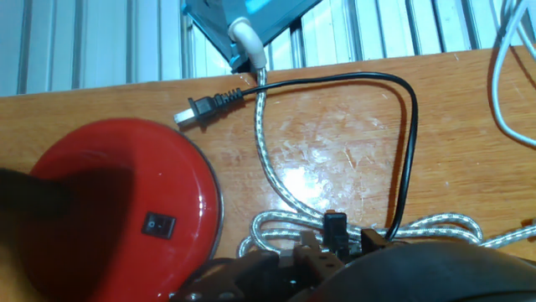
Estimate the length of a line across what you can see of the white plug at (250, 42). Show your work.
Real span ≈ 3.5 cm
Endpoints: (233, 22), (266, 61)
Span in the image = √((266 - 233)² + (61 - 22)²) = 51 px
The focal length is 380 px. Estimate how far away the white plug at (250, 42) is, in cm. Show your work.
Distance from the camera = focal length × real span / span in the image = 380 × 3.5 / 51 = 26.1 cm
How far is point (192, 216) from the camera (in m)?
0.252
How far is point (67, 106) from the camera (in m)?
0.302
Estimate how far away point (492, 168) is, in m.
0.277
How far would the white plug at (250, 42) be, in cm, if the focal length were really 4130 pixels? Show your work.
Distance from the camera = focal length × real span / span in the image = 4130 × 3.5 / 51 = 283.4 cm
